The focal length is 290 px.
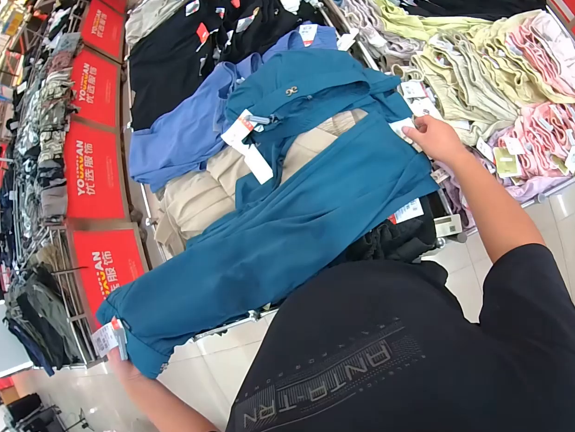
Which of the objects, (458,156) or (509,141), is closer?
(458,156)

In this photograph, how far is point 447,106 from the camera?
576 millimetres

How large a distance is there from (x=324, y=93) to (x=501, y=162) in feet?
1.477

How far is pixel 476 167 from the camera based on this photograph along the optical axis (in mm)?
389

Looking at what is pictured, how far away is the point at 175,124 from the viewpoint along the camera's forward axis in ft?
2.637

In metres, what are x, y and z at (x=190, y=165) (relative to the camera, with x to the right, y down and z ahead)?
(-0.298, -0.153, 0.824)

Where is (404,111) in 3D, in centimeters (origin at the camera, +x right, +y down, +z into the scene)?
(25.4, -24.2, 57.7)

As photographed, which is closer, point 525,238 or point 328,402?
point 328,402

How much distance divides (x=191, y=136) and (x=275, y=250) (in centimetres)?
44.7

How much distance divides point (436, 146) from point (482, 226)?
0.181m

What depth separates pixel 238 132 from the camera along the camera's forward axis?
2.121ft

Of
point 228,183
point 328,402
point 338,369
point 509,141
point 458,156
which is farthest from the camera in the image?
point 228,183

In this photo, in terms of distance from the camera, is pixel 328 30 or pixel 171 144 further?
pixel 171 144

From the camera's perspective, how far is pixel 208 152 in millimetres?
790

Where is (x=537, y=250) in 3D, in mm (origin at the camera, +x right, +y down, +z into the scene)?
(339, 42, 277)

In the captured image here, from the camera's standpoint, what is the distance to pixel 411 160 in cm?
53.3

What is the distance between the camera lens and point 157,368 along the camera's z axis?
1.414ft

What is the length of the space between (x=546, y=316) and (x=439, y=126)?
0.419 meters

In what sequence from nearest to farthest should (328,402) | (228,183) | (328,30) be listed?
(328,402), (328,30), (228,183)

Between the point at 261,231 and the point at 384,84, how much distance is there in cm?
42.5

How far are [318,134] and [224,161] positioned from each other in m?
0.297

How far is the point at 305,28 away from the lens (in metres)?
0.635

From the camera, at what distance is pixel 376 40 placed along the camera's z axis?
0.635 meters
